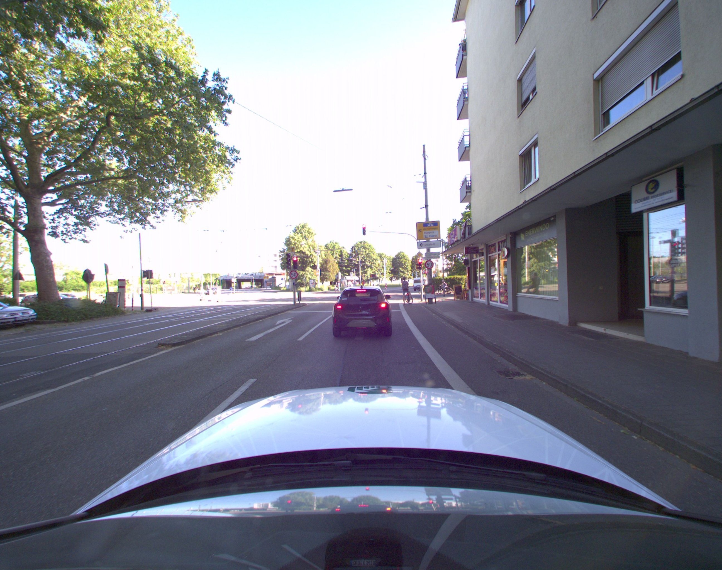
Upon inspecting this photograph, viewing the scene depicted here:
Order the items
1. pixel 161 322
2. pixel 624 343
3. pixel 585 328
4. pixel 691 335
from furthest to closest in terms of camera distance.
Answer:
pixel 161 322
pixel 585 328
pixel 624 343
pixel 691 335

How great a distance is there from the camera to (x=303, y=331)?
8571 mm

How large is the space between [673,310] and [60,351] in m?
13.0

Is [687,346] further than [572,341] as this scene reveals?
No

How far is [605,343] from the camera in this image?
17.5 ft

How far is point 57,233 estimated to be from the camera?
1786cm

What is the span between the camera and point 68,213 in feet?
59.9

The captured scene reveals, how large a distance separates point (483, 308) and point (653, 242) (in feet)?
24.2

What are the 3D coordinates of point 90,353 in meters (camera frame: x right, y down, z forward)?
(-6.25, 1.58, 6.14)

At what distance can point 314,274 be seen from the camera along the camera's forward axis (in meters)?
56.5

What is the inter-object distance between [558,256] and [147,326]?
14.5m

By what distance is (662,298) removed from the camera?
5.24m

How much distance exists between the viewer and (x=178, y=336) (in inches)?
297

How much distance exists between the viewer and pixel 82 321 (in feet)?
46.0

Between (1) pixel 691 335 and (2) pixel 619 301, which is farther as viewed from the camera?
(2) pixel 619 301

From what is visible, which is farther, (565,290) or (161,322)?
(161,322)

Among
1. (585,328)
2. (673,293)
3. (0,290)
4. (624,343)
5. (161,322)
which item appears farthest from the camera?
(0,290)

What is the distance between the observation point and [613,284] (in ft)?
23.7

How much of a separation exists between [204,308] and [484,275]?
19.2 m

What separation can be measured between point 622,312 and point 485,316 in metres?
3.63

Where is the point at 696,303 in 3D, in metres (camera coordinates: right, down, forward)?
(5.14, 0.31, 4.20)

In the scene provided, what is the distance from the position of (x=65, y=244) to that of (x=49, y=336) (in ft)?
45.9

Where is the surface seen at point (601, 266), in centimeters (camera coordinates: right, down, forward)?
(633, -45, 727)
